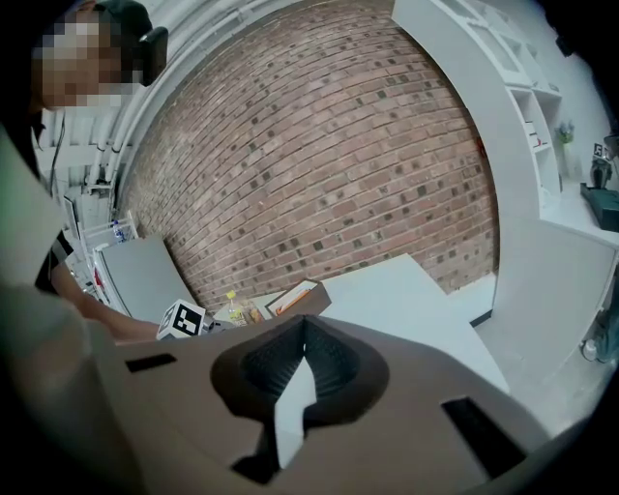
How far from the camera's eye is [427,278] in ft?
1.255

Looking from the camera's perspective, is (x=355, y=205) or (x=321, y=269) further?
(x=321, y=269)

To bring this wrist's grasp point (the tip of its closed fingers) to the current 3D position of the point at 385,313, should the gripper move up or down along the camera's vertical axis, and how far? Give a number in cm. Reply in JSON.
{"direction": "down", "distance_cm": 13.8}

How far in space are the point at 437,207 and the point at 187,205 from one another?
1433mm

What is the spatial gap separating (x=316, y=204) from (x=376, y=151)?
347 mm

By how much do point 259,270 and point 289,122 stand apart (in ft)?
2.550

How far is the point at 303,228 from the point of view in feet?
2.253

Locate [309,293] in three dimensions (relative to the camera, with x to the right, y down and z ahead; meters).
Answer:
(-0.001, 0.160, 0.463)

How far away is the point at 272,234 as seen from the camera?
2.392ft

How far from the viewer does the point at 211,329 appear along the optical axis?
0.243 meters

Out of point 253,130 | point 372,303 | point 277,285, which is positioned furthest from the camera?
point 277,285

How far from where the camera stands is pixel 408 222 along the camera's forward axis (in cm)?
57.7

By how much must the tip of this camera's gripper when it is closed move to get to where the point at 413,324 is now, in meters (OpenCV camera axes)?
(0.253, 0.137, 0.172)

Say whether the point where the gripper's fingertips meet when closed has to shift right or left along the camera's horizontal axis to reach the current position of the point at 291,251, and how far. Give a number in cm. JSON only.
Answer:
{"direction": "left", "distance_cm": 8.3}

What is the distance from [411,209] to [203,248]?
4.010 ft

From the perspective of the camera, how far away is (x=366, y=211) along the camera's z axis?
605 mm

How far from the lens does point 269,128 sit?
57.3 cm

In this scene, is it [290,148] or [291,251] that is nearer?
[290,148]

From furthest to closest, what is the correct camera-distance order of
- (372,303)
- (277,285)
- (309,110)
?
(277,285), (309,110), (372,303)

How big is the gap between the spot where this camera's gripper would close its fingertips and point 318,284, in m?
0.391

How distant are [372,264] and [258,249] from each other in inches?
23.36

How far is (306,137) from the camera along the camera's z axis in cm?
56.1

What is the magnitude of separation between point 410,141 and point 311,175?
46.0 centimetres

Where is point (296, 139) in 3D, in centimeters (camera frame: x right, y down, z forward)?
(-5.8, -46.6, 57.0)

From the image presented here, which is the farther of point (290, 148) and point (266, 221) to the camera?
point (266, 221)

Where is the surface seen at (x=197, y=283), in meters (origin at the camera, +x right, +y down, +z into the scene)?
(-0.906, 0.321, 1.003)

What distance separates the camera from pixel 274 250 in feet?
2.477
